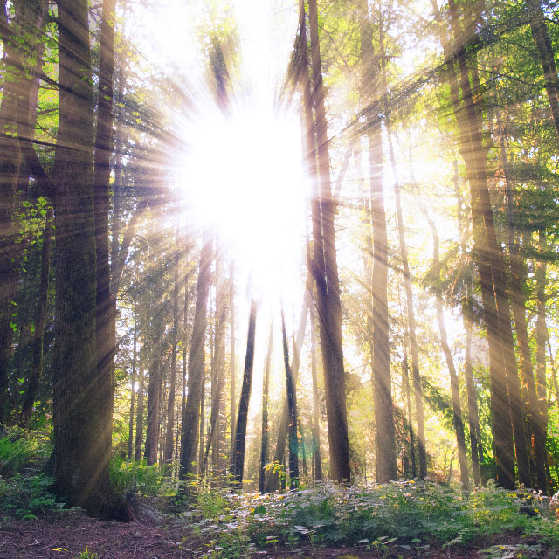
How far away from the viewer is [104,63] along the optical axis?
24.9ft

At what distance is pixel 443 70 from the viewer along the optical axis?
9555 mm

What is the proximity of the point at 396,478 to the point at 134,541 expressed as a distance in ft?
27.2

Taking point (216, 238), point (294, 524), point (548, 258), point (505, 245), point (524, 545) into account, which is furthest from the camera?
point (216, 238)

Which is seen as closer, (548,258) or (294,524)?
(294,524)

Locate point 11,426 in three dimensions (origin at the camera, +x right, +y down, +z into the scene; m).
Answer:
(-5.58, 3.07, 8.31)

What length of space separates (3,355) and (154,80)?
10.6 metres

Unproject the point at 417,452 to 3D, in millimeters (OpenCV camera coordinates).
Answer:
(5830, 7264, 16781)

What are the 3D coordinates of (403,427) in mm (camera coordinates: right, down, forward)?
(4735, 5672, 15266)

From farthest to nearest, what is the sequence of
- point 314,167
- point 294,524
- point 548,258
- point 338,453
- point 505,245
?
point 505,245
point 548,258
point 314,167
point 338,453
point 294,524

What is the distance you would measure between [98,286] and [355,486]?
523 cm

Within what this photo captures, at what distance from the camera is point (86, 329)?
591 centimetres

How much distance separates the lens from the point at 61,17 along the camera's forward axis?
20.6 feet

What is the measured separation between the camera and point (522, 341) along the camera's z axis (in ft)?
39.1

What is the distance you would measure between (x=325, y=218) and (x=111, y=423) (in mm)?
5610

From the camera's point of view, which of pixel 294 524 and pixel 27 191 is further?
pixel 27 191

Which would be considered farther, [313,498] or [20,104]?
[20,104]

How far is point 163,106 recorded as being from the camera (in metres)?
14.9

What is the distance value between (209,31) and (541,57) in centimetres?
928

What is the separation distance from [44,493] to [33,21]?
7148mm

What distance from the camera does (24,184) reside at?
11594 millimetres

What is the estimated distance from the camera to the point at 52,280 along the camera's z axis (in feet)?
39.3

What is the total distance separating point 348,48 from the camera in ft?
38.3
